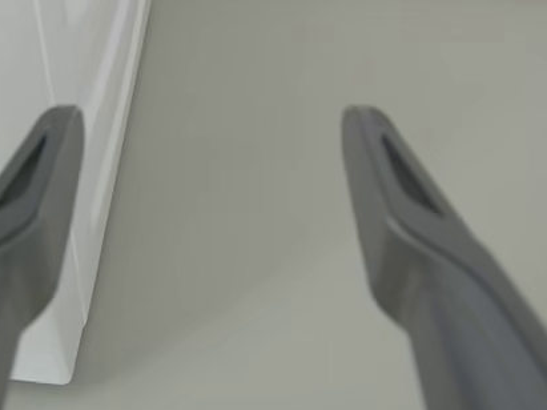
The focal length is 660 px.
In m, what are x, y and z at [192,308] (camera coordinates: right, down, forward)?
(-0.067, 0.081, 0.549)

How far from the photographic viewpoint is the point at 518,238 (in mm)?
626

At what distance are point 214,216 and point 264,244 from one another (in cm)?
5.1

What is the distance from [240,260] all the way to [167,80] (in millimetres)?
227

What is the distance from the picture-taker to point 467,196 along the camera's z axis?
0.65 meters

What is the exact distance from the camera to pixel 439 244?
3.53 inches

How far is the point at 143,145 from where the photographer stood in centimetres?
63.7

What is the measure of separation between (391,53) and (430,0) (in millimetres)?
122

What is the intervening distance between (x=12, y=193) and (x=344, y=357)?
47.7 centimetres

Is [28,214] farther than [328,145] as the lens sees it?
No

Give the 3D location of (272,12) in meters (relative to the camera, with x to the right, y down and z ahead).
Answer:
(-0.002, -0.233, 0.777)

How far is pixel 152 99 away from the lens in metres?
0.68

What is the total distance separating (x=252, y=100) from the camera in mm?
688

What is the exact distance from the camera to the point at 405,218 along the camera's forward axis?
3.69 inches

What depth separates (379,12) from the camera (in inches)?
31.36

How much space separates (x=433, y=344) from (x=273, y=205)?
53.2 centimetres

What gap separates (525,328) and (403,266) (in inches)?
0.73

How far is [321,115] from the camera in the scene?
0.69 metres

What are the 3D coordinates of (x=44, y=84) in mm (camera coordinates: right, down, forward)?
(-107, -56, 294)
